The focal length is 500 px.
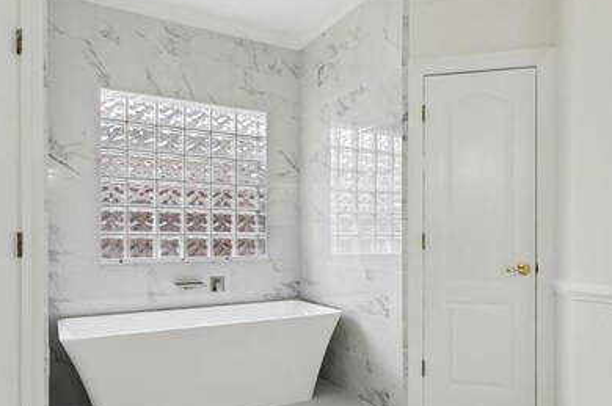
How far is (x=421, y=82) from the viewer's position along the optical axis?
2978 mm

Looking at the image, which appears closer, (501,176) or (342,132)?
(501,176)

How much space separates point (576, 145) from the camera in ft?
7.64

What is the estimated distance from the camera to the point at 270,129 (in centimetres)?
417

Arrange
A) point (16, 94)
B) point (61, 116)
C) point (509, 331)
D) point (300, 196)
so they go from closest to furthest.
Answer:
point (16, 94) → point (509, 331) → point (61, 116) → point (300, 196)

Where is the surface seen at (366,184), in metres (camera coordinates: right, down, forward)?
(0.42, -0.12, 3.44)

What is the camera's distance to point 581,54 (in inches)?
92.0

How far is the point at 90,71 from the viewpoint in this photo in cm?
353

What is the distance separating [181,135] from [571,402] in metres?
3.08

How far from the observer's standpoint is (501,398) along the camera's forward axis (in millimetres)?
2713

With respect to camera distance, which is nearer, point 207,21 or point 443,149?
point 443,149

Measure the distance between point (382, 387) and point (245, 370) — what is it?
2.92ft

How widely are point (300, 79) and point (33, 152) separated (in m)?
2.69

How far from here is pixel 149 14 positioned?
373 centimetres

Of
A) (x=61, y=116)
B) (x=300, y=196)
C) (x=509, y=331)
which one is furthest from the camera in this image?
(x=300, y=196)

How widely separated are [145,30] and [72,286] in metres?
1.86

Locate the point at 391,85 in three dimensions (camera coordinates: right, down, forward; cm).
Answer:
(54, -73, 316)

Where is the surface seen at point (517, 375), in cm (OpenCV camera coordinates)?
(120, 98, 269)

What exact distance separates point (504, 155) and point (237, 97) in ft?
7.04

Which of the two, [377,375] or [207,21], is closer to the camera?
[377,375]

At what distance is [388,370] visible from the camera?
3084 mm

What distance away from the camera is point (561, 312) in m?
2.48

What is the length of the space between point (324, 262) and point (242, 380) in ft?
3.77
